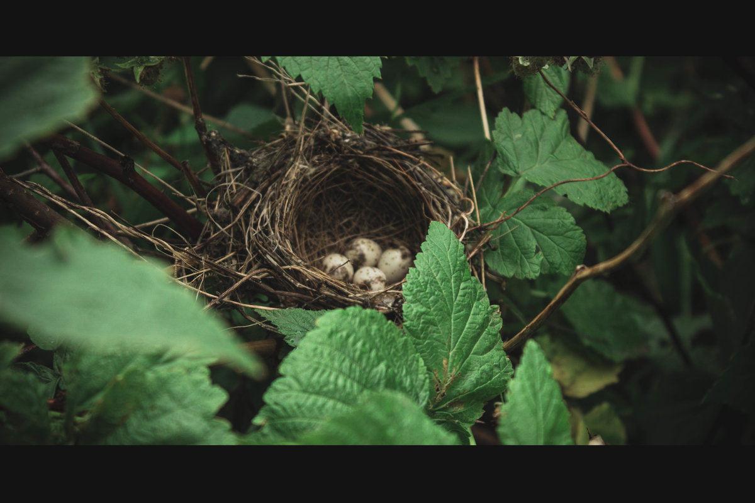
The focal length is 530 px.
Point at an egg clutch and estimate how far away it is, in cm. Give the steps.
Position in the image: (369, 265)
Opposite edges: (322, 265), (413, 262)
Size in pixels = sqrt((413 - 322)^2 + (265 - 262)^2) = 91 px
Physical size: about 5.0 cm
Depth = focal length * physical size / size in pixels = 530 * 5.0 / 91 = 29.1 cm
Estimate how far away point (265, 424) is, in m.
0.151
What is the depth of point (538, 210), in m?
0.237
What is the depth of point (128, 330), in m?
0.109
